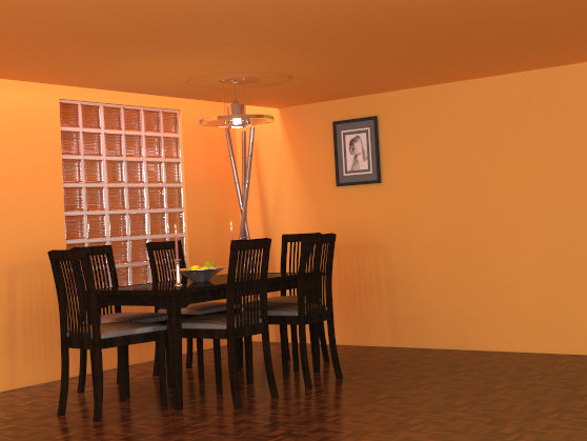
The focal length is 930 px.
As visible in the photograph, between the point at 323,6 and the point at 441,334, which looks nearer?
the point at 323,6

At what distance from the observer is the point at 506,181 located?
5.78m

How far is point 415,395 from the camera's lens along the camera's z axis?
456cm

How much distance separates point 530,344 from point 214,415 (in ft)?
7.50

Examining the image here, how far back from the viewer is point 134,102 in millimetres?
6250

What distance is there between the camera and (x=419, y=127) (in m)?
6.13

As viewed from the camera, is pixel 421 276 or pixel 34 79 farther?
pixel 421 276

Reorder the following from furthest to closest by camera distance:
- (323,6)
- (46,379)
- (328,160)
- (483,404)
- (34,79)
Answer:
(328,160) > (46,379) > (34,79) > (483,404) > (323,6)

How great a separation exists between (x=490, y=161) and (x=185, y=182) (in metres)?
2.15

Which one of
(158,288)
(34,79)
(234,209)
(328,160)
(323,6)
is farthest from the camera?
(234,209)

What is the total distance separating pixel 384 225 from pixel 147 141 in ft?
5.61

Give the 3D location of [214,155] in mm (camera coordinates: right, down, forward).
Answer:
(-587, -482, 6872)

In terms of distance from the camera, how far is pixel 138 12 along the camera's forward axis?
141 inches

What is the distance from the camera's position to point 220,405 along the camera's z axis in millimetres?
4559

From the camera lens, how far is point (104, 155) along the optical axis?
19.9 feet

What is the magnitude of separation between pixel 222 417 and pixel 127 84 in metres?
2.08

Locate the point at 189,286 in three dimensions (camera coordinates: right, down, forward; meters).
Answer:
(-0.52, 0.33, 4.70)

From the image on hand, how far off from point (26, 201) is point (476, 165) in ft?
9.09

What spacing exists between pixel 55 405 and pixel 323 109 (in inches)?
113

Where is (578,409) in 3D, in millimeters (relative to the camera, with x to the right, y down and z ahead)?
(1219, 811, 4031)

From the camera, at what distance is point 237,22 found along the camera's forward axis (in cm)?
387

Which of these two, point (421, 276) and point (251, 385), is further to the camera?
point (421, 276)

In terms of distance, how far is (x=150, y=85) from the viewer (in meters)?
5.43
